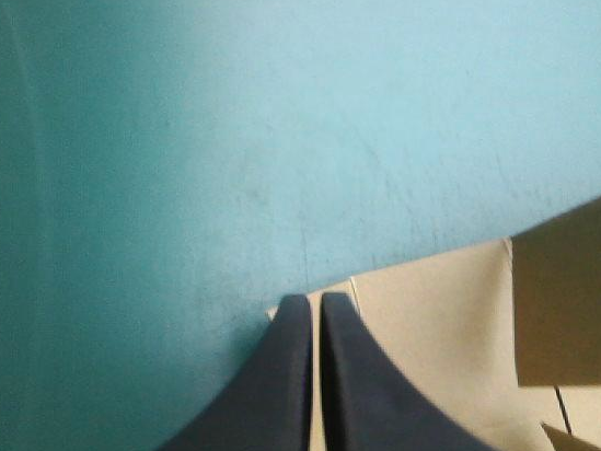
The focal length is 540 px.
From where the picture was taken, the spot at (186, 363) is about 32cm away.
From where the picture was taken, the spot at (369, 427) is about 7cm away.
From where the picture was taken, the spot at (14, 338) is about 31cm away.
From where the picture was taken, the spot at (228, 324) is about 33cm away.
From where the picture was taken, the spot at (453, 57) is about 41cm away.
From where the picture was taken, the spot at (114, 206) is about 33cm away.
